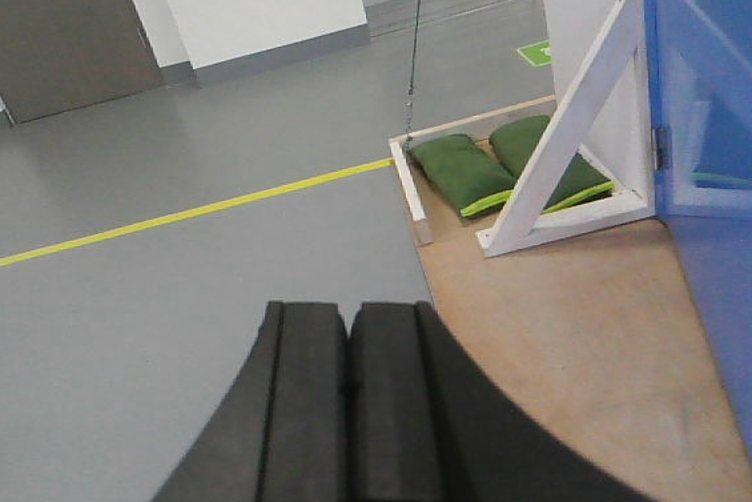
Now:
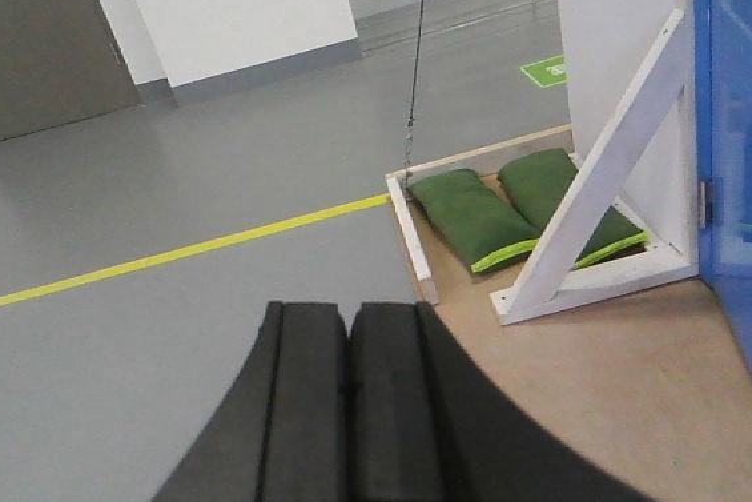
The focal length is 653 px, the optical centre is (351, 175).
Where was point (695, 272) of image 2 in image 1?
[652, 212]
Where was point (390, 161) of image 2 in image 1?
[395, 130]
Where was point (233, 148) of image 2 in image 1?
[251, 122]
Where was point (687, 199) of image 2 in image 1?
[644, 147]
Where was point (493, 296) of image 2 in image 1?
[478, 234]
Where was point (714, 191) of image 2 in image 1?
[663, 137]
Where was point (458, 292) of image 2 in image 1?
[449, 233]
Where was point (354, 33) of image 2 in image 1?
[364, 20]
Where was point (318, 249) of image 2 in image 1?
[328, 204]
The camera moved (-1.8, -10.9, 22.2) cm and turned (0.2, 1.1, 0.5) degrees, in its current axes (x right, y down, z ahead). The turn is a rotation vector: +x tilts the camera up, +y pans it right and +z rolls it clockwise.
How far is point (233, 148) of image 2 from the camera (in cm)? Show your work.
Same point in image 1: (251, 122)
Lens distortion: small
Without the rotation = (251, 122) rotated by (-0.2, -1.1, -0.5) degrees = (238, 125)
Parallax in y = 125 - 148 = -23 px
Pixels from centre = 125 - 175 = -50 px
Depth = (focal length · move down - pixels from centre · move ahead) / parallax = (653 · (-10.9) - (-50) · 22.2) / (-23) = (-7117.7 - (-1110)) / (-23) = -6007.7 / (-23) = 261.2 cm
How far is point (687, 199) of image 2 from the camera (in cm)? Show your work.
Same point in image 1: (644, 147)
Lens distortion: small
Without the rotation = (644, 147) rotated by (-0.2, -1.1, -0.5) degrees = (629, 147)
Parallax in x = 629 - 687 = -58 px
Pixels from centre = 629 - 351 = 278 px
Depth = (focal length · move right - pixels from centre · move ahead) / parallax = (653 · (-1.8) - 278 · 22.2) / (-58) = (-1175.4 - 6171.6) / (-58) = -7347 / (-58) = 126.7 cm
